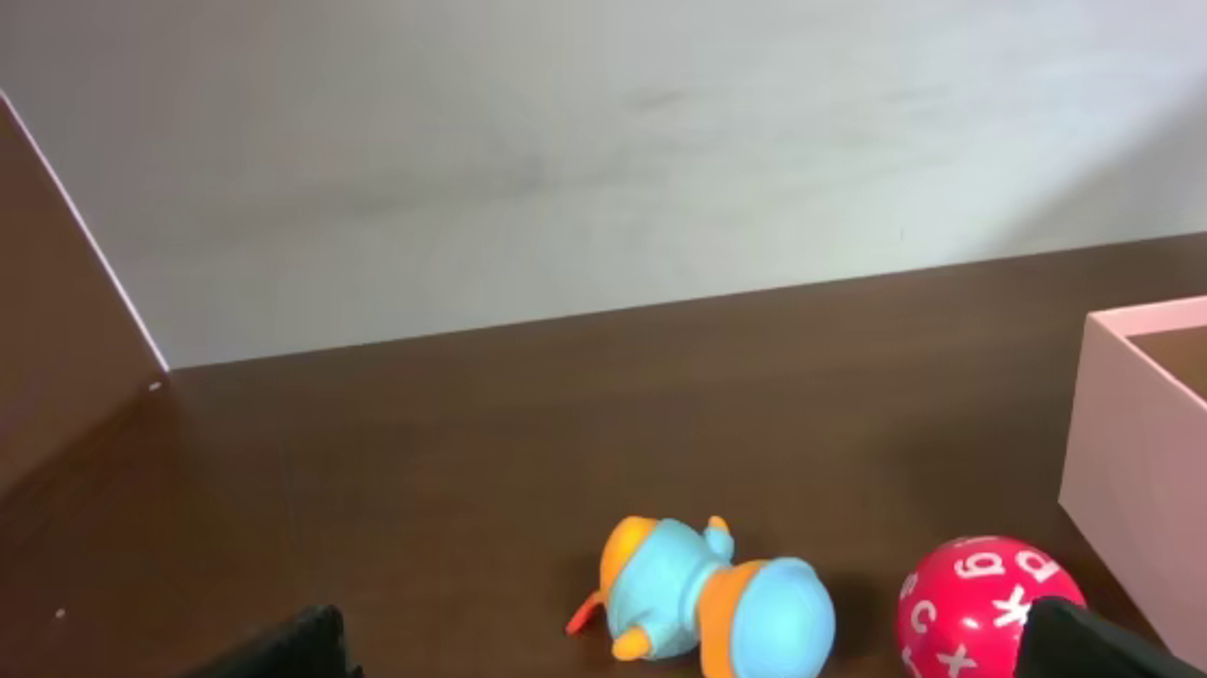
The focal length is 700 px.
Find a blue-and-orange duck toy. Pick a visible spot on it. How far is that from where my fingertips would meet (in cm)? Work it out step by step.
Where the fingertips would meet: pixel (688, 638), depth ≈ 9.5 cm
Blue-and-orange duck toy: pixel (683, 601), depth ≈ 28.1 cm
Forward = object depth - fingertip depth = 28.1 - 9.5 = 18.6 cm
Right of the fingertips ≈ -0.4 cm
Down from the fingertips ≈ 5.1 cm
Straight-line distance = sqrt(forward^2 + right^2 + down^2) = sqrt(18.6^2 + (-0.4)^2 + 5.1^2) = 19.3 cm
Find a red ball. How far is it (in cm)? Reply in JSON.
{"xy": [972, 590], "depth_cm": 23.7}
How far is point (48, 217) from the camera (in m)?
0.577
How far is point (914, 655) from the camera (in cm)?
24.7
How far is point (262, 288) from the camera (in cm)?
62.9
